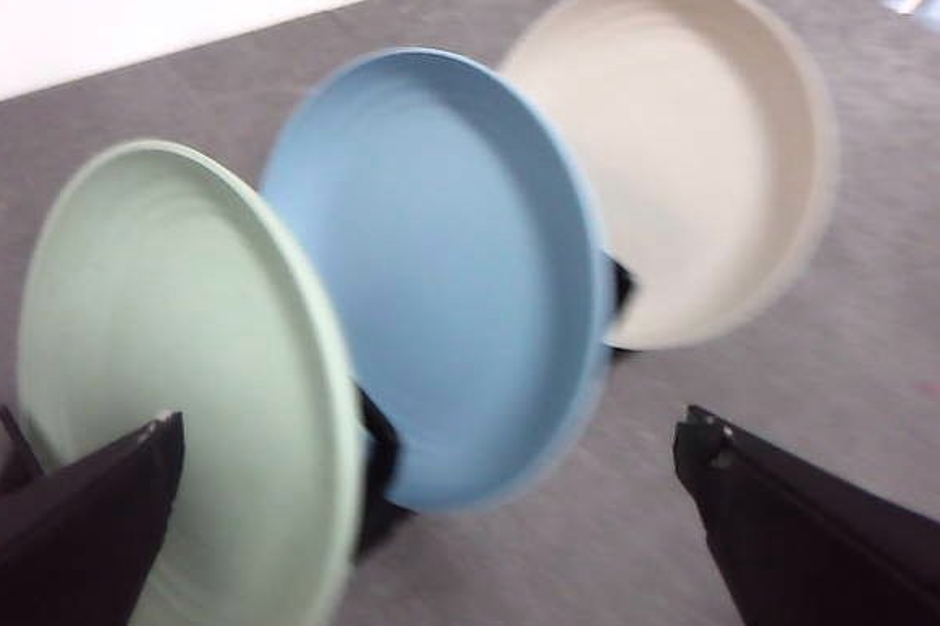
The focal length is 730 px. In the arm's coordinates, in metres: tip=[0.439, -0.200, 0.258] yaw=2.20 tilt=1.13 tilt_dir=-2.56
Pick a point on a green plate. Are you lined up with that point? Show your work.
Green plate: at (182, 384)
Going straight down, the gripper lands: below the image
Offset right in the image ≈ -0.089 m
Offset up in the image ≈ 0.112 m
Image right, in the arm's axes = (cos(yaw), sin(yaw)) = (cos(2.20), sin(2.20)) = (-0.589, 0.808)
Image up, in the arm's axes = (-sin(yaw), cos(yaw)) = (-0.808, -0.589)
Move = offset right * image right + offset up * image up = -0.089 * (-0.589, 0.808) + 0.112 * (-0.808, -0.589) = (-0.038, -0.138) m
Target = tip + move = (0.439, -0.200) + (-0.038, -0.138) = (0.401, -0.338) m
Length of the move = sqrt((-0.038)^2 + (-0.138)^2) = 0.143 m
Lined up (within 0.02 m)? 0.143 >= 0.02, so no
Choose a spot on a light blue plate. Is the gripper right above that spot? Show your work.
Light blue plate: at (445, 275)
Going straight down, the gripper lands: below the image
Offset right in the image ≈ 0.017 m
Offset up in the image ≈ 0.176 m
Image right, in the arm's axes = (cos(yaw), sin(yaw)) = (cos(2.20), sin(2.20)) = (-0.589, 0.808)
Image up, in the arm's axes = (-sin(yaw), cos(yaw)) = (-0.808, -0.589)
Move = offset right * image right + offset up * image up = 0.017 * (-0.589, 0.808) + 0.176 * (-0.808, -0.589) = (-0.152, -0.090) m
Target = tip + move = (0.439, -0.200) + (-0.152, -0.090) = (0.287, -0.290) m
Length of the move = sqrt((-0.152)^2 + (-0.090)^2) = 0.177 m
Lined up (within 0.02 m)? 0.177 >= 0.02, so no
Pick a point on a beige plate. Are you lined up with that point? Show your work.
Beige plate: at (683, 156)
Going straight down, the gripper lands: below the image
Offset right in the image ≈ 0.153 m
Offset up in the image ≈ 0.278 m
Image right, in the arm's axes = (cos(yaw), sin(yaw)) = (cos(2.20), sin(2.20)) = (-0.589, 0.808)
Image up, in the arm's axes = (-sin(yaw), cos(yaw)) = (-0.808, -0.589)
Move = offset right * image right + offset up * image up = 0.153 * (-0.589, 0.808) + 0.278 * (-0.808, -0.589) = (-0.315, -0.040) m
Target = tip + move = (0.439, -0.200) + (-0.315, -0.040) = (0.124, -0.240) m
Length of the move = sqrt((-0.315)^2 + (-0.040)^2) = 0.318 m
Lined up (within 0.02 m)? 0.318 >= 0.02, so no
